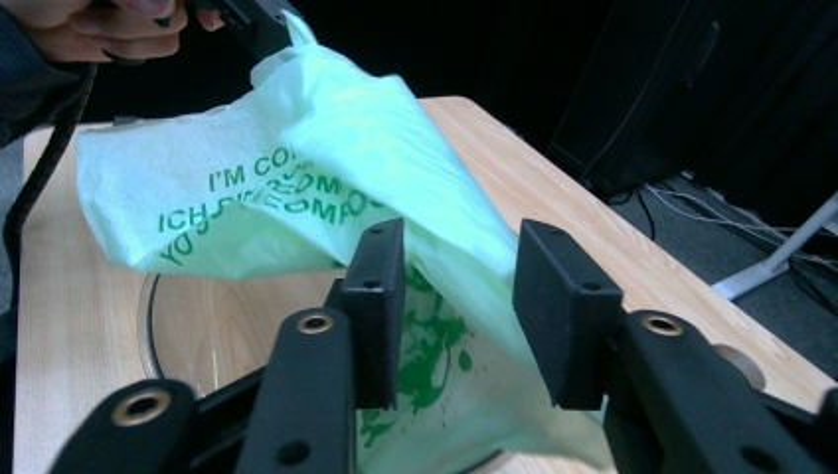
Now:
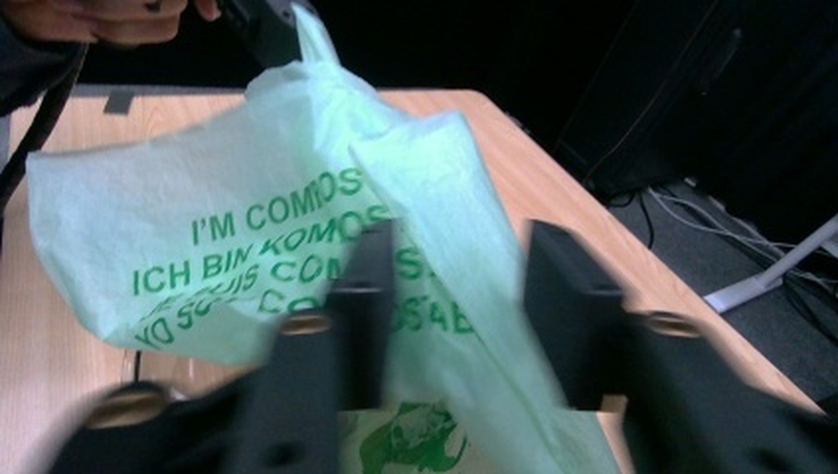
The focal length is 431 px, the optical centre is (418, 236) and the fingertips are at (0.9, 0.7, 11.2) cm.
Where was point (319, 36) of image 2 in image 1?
[305, 28]
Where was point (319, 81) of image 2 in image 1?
[307, 56]
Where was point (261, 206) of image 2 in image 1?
[267, 157]
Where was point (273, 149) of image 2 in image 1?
[277, 112]
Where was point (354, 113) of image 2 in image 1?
[335, 72]
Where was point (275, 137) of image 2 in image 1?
[278, 102]
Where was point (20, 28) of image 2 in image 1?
[44, 52]
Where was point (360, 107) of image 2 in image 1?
[340, 68]
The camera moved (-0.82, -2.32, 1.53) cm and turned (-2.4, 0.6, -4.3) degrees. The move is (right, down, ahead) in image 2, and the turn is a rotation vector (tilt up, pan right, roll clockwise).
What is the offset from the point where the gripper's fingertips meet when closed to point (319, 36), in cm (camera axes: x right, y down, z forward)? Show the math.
Match in image 1: (305, 28)
Lens distortion: small
With the camera's turn undone = (305, 28) rotated by (2.4, -0.6, 4.3) degrees = (315, -4)
Shift in y = -4 - 36 = -40 px
Pixels from centre = -4 - 236 = -240 px
Depth = (focal length · move down - pixels from centre · move ahead) / shift = (431 · (-2.32) - (-240) · 1.53) / (-40) = (-999.92 - (-367.2)) / (-40) = -632.72 / (-40) = 15.8 cm
Right of the camera = (x - centre x) · depth / focal length = (319 - 418) · 15.8 / 431 = -3.6 cm
Down from the camera = (y - centre y) · depth / focal length = (36 - 236) · 15.8 / 431 = -7.3 cm
From the fingertips = (right, down, depth) - fingertips = (-3.6, -7.3, 15.8) - (0.9, 0.7, 11.2) = (-4.5, -8.0, 4.6) cm
Between the fingers? no
